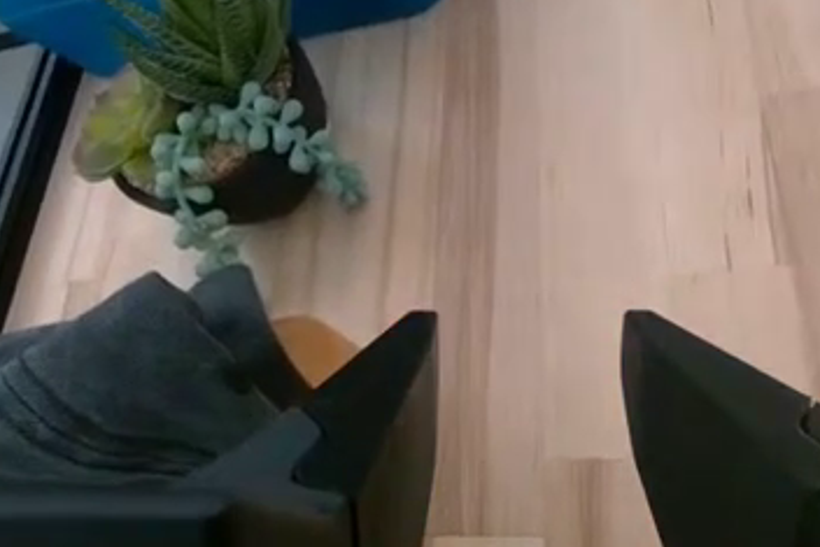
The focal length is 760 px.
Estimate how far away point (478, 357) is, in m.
0.30
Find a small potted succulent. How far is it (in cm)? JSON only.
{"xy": [203, 129], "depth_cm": 30.7}
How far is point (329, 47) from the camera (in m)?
0.40
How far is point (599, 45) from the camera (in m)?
0.35
